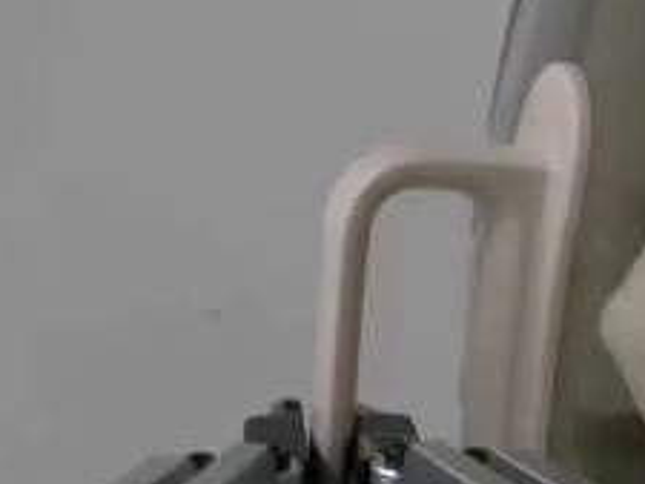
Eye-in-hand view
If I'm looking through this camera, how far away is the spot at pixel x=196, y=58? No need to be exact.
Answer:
50 cm
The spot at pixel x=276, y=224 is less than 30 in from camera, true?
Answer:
yep
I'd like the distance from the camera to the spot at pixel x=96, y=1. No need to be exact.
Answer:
49 cm
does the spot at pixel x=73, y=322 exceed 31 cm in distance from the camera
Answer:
yep
